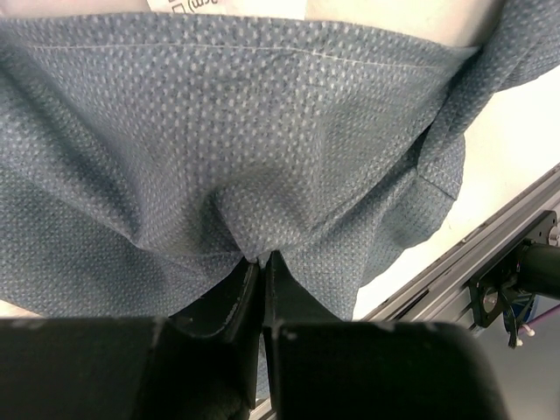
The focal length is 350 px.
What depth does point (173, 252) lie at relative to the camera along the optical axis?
0.151 metres

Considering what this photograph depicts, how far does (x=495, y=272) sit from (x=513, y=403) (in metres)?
0.222

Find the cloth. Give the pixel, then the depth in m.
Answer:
(262, 131), 0.116 m

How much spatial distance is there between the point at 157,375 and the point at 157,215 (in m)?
0.116

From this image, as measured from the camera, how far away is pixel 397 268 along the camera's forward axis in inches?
12.55

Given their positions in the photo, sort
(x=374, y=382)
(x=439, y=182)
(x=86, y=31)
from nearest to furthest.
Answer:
1. (x=374, y=382)
2. (x=86, y=31)
3. (x=439, y=182)

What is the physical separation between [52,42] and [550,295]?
502 millimetres

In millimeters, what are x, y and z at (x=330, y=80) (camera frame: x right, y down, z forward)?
(18, -46, 122)

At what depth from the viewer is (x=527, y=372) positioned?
48.0 centimetres

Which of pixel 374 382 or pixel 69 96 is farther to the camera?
pixel 69 96

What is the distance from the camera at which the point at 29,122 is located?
0.127 metres

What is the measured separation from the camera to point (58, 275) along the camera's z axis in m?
0.155

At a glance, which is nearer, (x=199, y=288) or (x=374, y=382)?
(x=374, y=382)

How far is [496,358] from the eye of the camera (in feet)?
1.385

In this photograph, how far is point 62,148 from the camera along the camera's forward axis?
0.135 metres

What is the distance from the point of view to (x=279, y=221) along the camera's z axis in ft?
0.454

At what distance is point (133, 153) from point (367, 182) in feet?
0.374

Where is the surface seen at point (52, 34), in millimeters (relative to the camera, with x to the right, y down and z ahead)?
(-71, -55, 108)
